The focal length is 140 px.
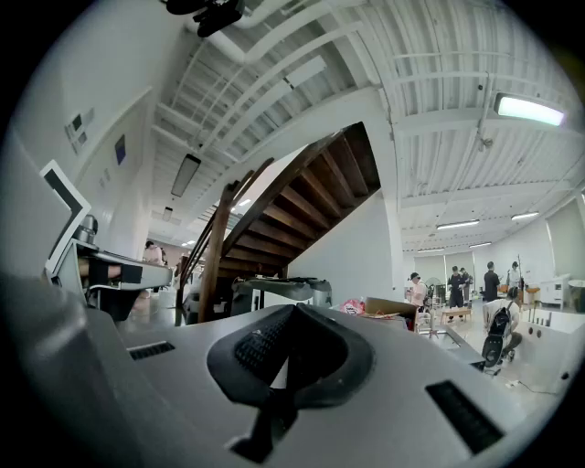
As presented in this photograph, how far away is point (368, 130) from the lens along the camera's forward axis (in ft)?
3.628

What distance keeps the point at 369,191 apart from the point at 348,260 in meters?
1.248

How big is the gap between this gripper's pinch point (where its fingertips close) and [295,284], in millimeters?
1169

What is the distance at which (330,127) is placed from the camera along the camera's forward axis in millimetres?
1151

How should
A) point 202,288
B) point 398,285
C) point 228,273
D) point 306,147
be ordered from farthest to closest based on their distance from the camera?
point 228,273 → point 398,285 → point 202,288 → point 306,147

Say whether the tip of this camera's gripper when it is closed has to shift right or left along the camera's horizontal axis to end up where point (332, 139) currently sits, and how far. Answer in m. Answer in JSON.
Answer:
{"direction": "right", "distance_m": 0.375}

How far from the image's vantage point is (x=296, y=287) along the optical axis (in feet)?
3.797

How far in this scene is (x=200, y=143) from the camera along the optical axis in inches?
54.47

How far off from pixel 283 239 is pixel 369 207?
1.555 m

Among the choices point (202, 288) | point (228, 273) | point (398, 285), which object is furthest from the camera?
point (228, 273)

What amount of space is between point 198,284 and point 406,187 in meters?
3.989

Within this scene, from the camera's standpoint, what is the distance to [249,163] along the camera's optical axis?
5.534ft

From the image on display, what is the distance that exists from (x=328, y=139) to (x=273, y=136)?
57.9cm

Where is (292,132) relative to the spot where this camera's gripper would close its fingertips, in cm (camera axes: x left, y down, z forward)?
(2.9, -107.7, 113.5)

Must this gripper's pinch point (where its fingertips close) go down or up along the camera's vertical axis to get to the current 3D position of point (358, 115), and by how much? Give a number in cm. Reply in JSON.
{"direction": "up", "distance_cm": 111.9}

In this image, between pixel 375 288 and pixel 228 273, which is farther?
pixel 228 273

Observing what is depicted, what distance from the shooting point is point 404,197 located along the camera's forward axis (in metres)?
2.463

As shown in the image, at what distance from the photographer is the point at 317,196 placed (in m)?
1.839

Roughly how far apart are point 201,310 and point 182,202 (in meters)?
3.167

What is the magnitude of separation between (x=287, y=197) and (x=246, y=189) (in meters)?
0.641

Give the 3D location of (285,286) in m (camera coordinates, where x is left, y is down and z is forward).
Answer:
(0.085, 0.469, 1.141)

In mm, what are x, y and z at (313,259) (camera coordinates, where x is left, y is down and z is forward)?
(-343, 507, 2543)

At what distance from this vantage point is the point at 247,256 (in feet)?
7.163

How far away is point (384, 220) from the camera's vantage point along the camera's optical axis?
202.6cm

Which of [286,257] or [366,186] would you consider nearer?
[366,186]

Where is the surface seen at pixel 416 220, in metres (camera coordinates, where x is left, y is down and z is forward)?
(-3.427, -0.319, 3.203)

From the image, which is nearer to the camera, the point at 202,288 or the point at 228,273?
the point at 202,288
